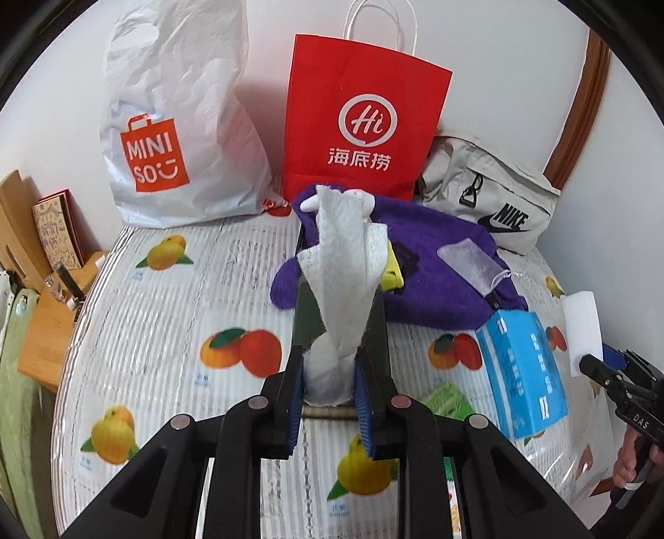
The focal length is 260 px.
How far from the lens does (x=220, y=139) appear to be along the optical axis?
24.1cm

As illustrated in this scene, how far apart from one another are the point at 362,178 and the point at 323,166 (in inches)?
2.60

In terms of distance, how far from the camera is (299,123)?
31.8cm

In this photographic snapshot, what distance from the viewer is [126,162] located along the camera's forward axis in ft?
0.739

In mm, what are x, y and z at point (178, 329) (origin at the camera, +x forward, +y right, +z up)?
(235, -164, -61)

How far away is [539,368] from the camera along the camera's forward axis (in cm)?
20.6

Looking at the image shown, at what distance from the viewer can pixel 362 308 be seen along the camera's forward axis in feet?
0.381

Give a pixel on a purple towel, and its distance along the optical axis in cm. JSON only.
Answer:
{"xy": [434, 260], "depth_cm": 37.4}

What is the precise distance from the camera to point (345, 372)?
0.356ft

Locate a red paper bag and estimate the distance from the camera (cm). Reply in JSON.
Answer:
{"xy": [361, 119], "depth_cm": 32.1}

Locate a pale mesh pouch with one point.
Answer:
(470, 258)

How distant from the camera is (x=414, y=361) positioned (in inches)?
10.24

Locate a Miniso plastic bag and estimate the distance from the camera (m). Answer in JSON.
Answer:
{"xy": [173, 136], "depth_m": 0.212}

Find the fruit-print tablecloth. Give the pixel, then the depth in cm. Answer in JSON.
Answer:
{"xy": [164, 324], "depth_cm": 23.4}

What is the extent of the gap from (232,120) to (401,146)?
0.247 m

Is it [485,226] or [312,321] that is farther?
[485,226]

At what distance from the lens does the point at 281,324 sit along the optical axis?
26.4 cm

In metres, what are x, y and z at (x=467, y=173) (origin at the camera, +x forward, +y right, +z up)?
(0.387, 0.239, 0.174)

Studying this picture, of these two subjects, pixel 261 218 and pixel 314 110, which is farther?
pixel 261 218

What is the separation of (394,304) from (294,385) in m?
0.203

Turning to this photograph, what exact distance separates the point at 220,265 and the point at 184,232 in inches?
3.70

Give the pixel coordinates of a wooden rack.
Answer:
(43, 265)

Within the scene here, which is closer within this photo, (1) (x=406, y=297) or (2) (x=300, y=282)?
(2) (x=300, y=282)
